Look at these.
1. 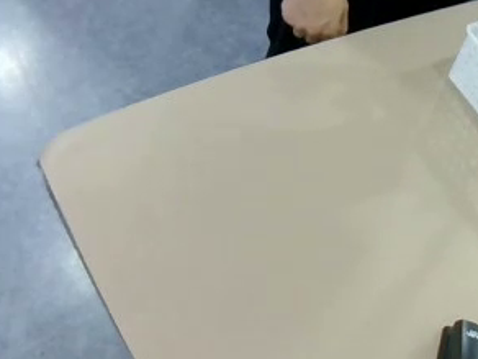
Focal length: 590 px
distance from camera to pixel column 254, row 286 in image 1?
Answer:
Its depth is about 47.8 cm.
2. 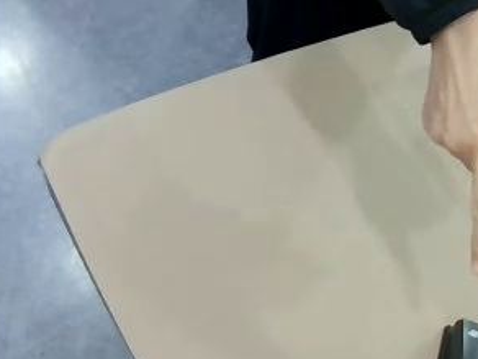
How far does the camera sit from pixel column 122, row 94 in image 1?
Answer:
Maybe 165.3 cm.
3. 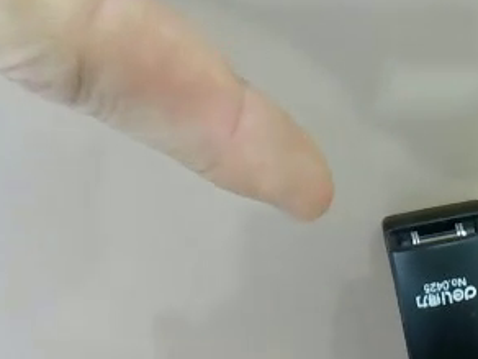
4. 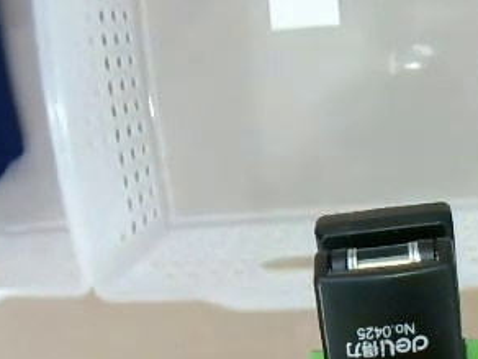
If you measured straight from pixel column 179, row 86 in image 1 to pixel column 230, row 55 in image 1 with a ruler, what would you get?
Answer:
Around 19.9 cm, point to point.
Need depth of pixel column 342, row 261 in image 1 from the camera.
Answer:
Close to 49.9 cm.
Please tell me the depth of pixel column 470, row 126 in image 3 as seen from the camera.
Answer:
17.3 cm or so.
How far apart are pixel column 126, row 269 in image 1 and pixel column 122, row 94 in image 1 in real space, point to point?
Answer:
That's roughly 124.8 cm.
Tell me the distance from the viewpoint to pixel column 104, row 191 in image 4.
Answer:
Pixel column 104, row 191 in image 4 sits about 28.9 cm away.
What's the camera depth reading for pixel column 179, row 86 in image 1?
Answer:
Pixel column 179, row 86 in image 1 sits about 169.9 cm away.
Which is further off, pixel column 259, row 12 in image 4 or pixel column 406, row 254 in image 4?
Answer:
The more distant is pixel column 259, row 12 in image 4.
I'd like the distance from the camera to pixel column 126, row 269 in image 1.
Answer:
47.0 cm, roughly.
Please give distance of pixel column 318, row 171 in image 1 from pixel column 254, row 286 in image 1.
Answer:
About 12.9 cm.
